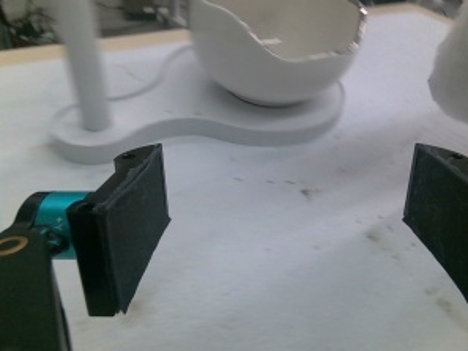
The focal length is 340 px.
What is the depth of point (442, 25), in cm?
56.4
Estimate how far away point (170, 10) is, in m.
1.926
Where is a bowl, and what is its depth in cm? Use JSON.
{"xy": [276, 25], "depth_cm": 30.7}
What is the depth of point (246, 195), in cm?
22.5
